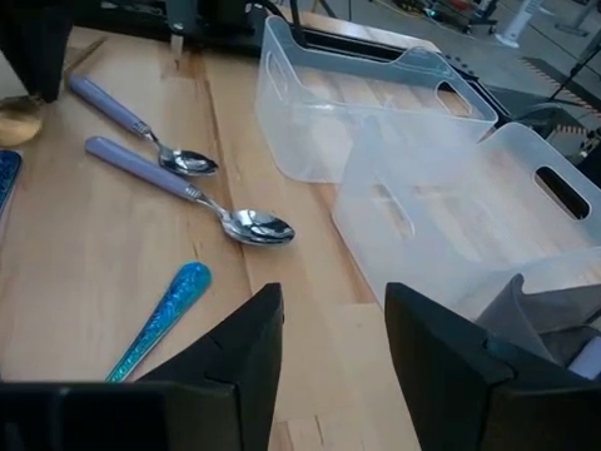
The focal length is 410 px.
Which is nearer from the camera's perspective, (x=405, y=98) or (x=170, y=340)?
(x=170, y=340)

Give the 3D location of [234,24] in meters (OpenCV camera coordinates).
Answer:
(-0.073, -0.222, 0.447)

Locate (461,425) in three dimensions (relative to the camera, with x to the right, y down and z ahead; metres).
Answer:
(0.027, 0.034, 0.068)

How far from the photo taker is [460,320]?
8.2cm

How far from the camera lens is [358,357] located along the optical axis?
246mm

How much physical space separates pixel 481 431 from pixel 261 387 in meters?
0.037

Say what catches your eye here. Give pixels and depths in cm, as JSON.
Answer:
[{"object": "bowl", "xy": [10, 120], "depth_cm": 27.0}]

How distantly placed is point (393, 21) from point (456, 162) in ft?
11.590

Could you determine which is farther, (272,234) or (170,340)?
(272,234)

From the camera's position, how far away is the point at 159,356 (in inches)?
8.27

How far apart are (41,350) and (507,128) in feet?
1.264

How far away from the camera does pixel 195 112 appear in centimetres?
36.2

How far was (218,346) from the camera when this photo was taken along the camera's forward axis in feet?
0.225

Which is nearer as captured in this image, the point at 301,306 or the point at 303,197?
the point at 301,306

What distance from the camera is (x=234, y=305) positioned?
24.4 centimetres

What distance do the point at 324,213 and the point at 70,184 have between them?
0.182 metres

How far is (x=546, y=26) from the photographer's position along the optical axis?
170.52 inches

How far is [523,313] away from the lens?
0.651ft
